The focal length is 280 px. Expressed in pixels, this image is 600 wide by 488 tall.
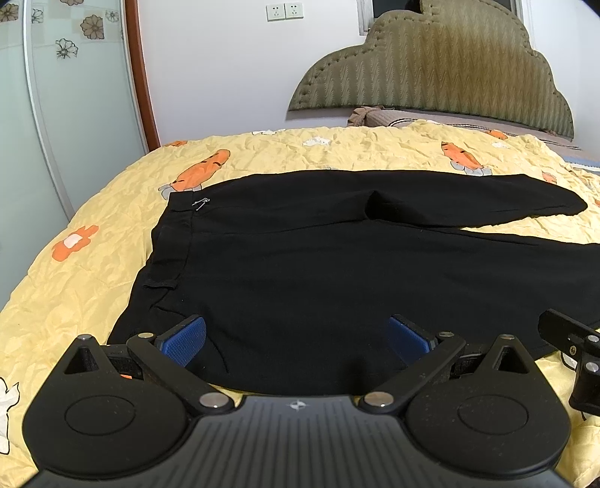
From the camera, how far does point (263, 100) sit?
4.292 ft

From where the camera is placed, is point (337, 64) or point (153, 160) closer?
point (153, 160)

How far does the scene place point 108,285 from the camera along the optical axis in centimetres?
27.8

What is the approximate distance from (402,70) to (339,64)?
333 millimetres

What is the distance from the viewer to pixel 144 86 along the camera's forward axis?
116.7 cm

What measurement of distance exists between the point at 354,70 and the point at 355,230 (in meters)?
1.260

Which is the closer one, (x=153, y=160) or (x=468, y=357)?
(x=468, y=357)

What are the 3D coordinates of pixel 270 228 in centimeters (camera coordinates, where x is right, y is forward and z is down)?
(-3.2, 33.2, -2.8)

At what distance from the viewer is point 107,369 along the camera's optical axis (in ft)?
0.220

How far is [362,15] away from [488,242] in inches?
55.75

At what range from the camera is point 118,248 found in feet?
1.100

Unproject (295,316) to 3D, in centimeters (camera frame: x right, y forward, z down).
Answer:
(-0.2, 23.0, 5.4)

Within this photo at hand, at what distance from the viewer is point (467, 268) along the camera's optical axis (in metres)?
0.259

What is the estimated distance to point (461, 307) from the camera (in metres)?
0.225

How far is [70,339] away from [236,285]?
7.59 inches

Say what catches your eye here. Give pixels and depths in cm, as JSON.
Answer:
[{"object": "small silver metal clasp", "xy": [200, 202], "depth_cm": 39.8}]

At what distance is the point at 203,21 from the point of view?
1020 mm
